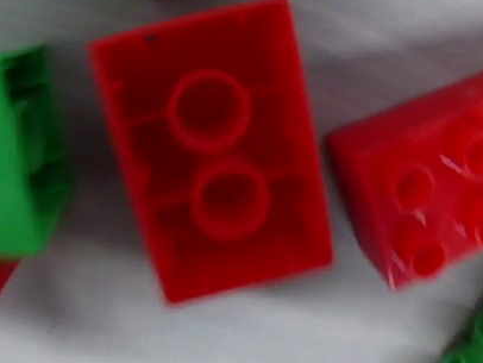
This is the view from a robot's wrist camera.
Operator: what is distance between the long red brick at pixel (x=470, y=175) and the upside-down red brick at pixel (x=214, y=148)
Use centimetres.
Robot: 5.0
Operator: width of the upside-down red brick at pixel (x=214, y=148) (centimetres)?
Robot: 3.2
